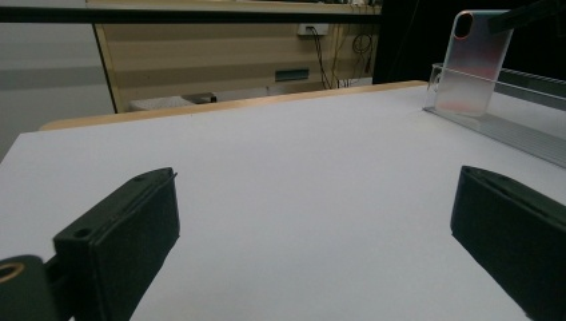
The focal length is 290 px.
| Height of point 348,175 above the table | 0 centimetres |
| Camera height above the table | 16 centimetres |
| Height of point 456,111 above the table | 2 centimetres |
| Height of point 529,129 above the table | 3 centimetres |
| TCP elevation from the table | 9 centimetres |
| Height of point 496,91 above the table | 6 centimetres |
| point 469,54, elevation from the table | 9 centimetres |
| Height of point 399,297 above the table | 0 centimetres |
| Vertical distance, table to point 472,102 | 4 centimetres |
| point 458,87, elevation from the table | 5 centimetres |
